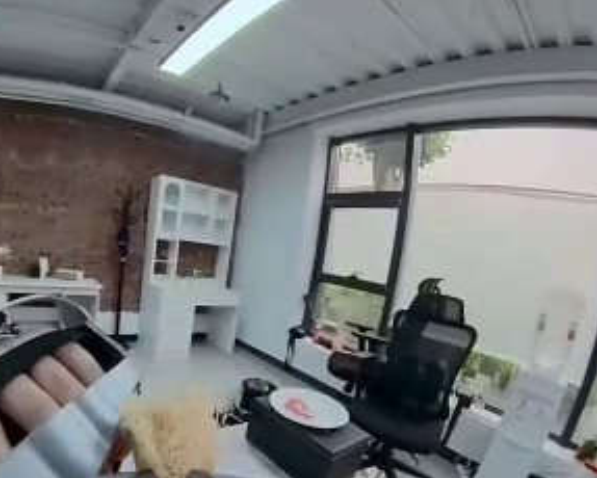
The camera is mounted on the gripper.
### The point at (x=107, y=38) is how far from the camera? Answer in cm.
It's roughly 219.9 centimeters from the lens.

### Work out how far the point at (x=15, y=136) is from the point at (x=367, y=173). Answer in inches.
Around 137.3 inches, point to point.

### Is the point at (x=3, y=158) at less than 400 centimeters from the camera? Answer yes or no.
yes

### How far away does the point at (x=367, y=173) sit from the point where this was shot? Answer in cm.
I'd estimate 335.9 centimeters.

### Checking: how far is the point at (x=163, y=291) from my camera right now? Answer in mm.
That's 2891 millimeters.

